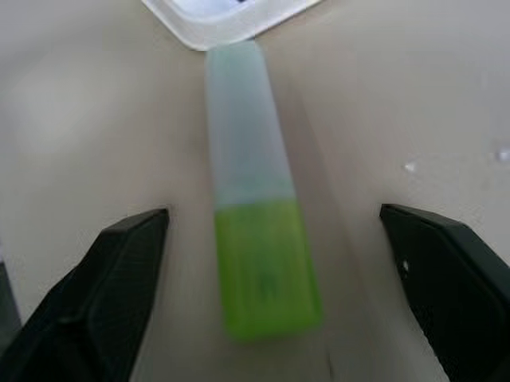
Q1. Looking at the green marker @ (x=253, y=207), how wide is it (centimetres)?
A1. A grasp on the green marker @ (x=253, y=207) requires a jaw opening of about 2.5 cm.

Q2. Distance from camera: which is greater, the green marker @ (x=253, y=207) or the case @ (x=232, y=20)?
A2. Of the green marker @ (x=253, y=207) and the case @ (x=232, y=20), the one sitting further away is the case.

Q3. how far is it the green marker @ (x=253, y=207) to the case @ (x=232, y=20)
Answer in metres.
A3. A string stretched from the green marker @ (x=253, y=207) to the case @ (x=232, y=20) would measure 0.088 m.

